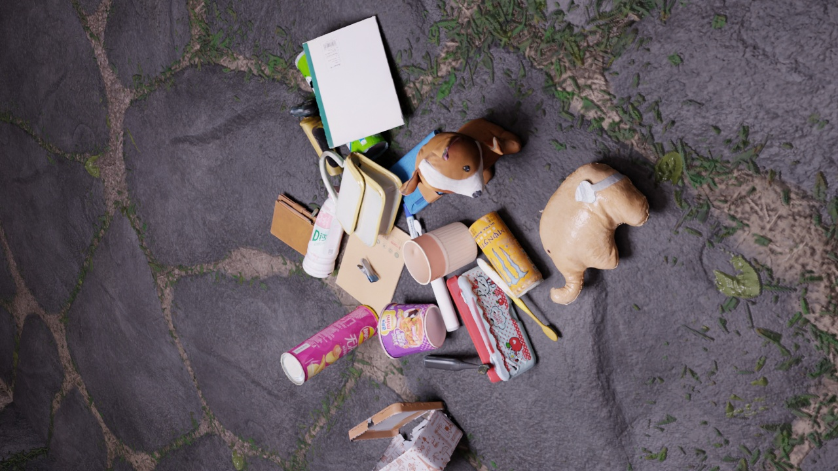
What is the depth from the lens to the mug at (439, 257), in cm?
106.5
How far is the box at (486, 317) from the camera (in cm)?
106.2
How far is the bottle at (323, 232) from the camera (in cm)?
125.9
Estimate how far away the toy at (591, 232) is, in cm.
91.5
